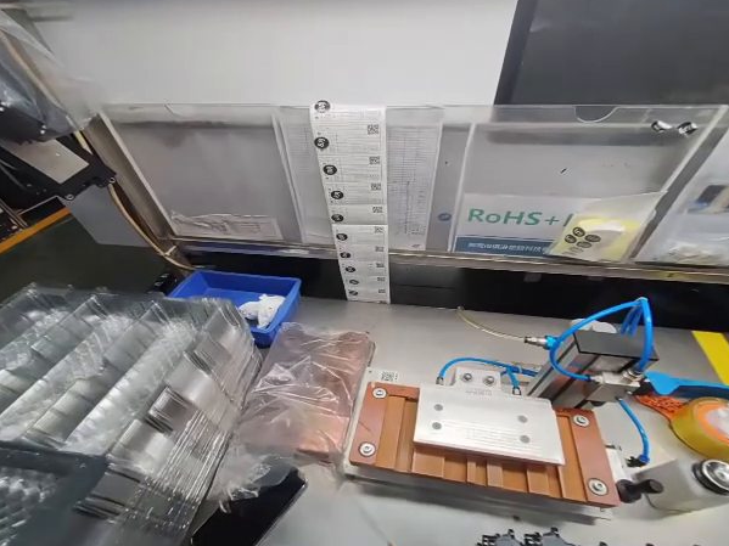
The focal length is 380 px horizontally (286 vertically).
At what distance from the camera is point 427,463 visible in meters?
0.460

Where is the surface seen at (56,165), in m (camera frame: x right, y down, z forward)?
(-0.398, -0.184, 0.495)

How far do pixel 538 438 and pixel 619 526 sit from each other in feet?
0.658

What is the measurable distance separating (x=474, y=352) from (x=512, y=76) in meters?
0.568

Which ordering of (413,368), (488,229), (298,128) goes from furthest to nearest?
(413,368)
(488,229)
(298,128)

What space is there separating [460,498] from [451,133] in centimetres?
62.5

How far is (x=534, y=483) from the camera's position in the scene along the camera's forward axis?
1.461 ft

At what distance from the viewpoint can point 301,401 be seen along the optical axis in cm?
57.6

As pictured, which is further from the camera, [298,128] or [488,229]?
[488,229]

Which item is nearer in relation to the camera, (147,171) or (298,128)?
(298,128)

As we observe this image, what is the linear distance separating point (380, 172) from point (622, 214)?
341 mm

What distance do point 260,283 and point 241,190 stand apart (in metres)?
0.276

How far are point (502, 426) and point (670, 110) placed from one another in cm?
50.8

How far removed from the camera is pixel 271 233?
2.254ft

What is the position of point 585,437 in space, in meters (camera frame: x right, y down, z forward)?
(0.275, 0.272, 0.479)

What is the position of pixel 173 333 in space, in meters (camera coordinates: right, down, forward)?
(-0.279, 0.118, 0.556)

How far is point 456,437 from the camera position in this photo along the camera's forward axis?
1.510ft

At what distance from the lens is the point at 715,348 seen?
2.269 feet

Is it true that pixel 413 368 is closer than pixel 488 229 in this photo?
No

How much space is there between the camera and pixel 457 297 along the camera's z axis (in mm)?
1757

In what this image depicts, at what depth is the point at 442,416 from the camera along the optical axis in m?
0.483

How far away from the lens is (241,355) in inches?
22.42

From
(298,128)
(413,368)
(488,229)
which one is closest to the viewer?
(298,128)
